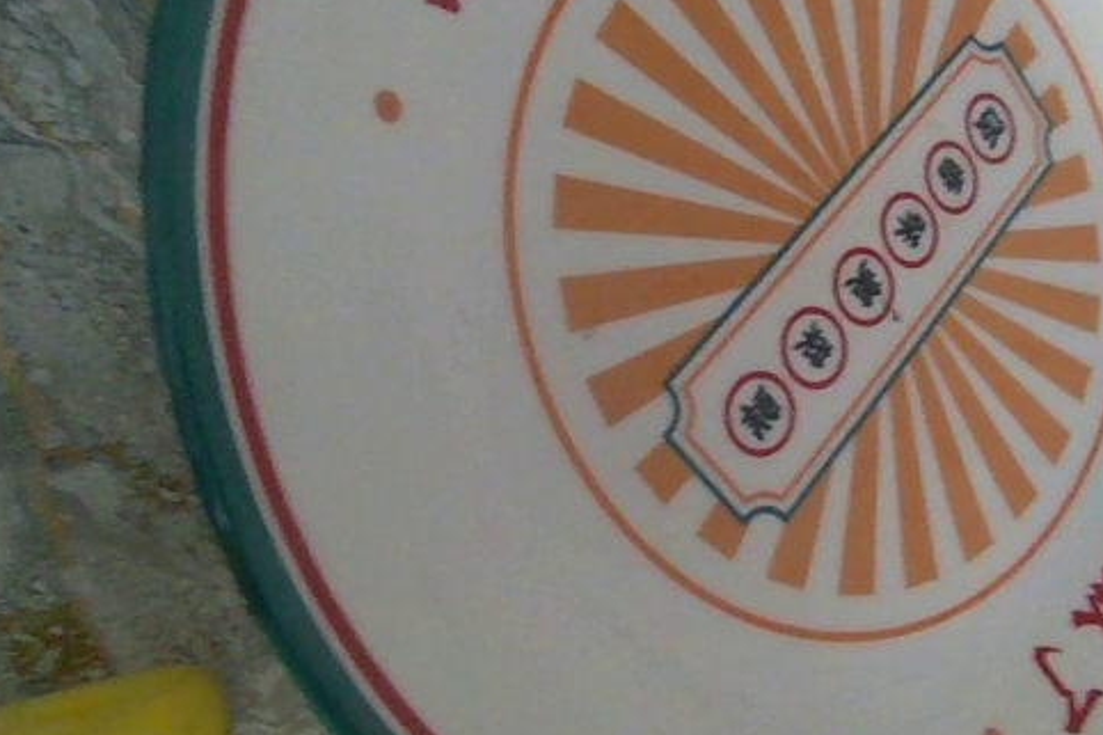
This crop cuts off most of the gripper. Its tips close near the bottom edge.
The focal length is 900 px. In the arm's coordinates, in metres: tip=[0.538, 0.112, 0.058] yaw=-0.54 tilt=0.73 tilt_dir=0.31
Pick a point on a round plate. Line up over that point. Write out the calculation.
Round plate: pixel (735, 287)
Where the gripper would land: (588, 675)
Error right in the picture ≈ 0.026 m
Error up in the picture ≈ 0.052 m
Picture right, in the arm's axes = (cos(yaw), sin(yaw)) = (cos(-0.54), sin(-0.54)) = (0.858, -0.514)
Picture up, in the arm's axes = (-sin(yaw), cos(yaw)) = (0.514, 0.858)
Move = error right * picture right + error up * picture up = 0.026 * (0.858, -0.514) + 0.052 * (0.514, 0.858) = (0.049, 0.031) m
Target = tip + move = (0.538, 0.112) + (0.049, 0.031) = (0.587, 0.143) m
Length of the move = sqrt(0.049^2 + 0.031^2) = 0.058 m
Already lined up (within 0.02 m)? 0.058 >= 0.02, so no
